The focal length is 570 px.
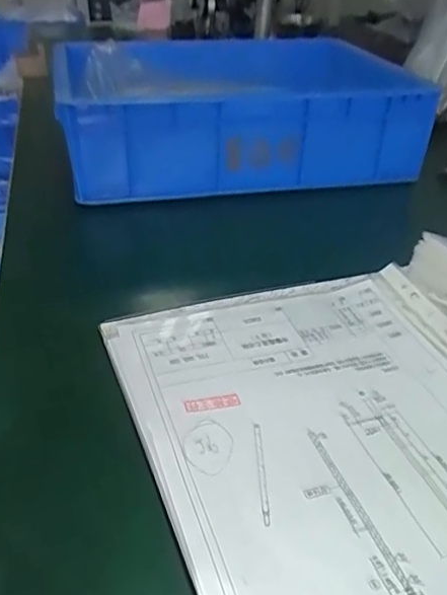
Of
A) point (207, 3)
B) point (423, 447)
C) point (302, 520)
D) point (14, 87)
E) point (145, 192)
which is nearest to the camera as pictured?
point (302, 520)

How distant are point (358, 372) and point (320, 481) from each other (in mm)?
100

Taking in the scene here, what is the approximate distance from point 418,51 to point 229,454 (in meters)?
0.730

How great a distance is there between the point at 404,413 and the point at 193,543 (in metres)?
0.161

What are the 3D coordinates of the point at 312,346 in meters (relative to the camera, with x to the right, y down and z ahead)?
(0.064, 0.035, 0.408)

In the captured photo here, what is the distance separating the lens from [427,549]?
0.274 metres

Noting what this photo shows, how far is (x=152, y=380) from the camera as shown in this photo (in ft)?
1.240

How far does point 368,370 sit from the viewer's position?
0.388 meters

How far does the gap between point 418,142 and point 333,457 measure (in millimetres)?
440

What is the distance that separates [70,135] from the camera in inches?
22.77

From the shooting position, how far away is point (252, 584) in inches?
9.94

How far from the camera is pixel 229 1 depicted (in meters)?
1.062

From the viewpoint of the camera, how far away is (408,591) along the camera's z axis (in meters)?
0.255

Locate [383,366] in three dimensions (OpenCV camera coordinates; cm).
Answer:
(11.1, 4.8, 39.2)

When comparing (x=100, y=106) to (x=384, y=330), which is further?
(x=100, y=106)

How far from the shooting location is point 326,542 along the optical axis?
0.274 m

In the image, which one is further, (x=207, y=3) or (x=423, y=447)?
(x=207, y=3)

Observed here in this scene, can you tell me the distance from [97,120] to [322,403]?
0.356 metres

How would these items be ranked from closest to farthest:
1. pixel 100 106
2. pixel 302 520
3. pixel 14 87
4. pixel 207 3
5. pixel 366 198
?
pixel 302 520 < pixel 100 106 < pixel 366 198 < pixel 207 3 < pixel 14 87

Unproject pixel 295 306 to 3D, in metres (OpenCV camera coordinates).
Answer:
(0.057, 0.007, 0.451)

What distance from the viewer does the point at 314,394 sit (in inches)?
14.36

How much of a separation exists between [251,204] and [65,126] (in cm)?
20.5

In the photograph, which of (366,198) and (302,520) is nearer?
(302,520)
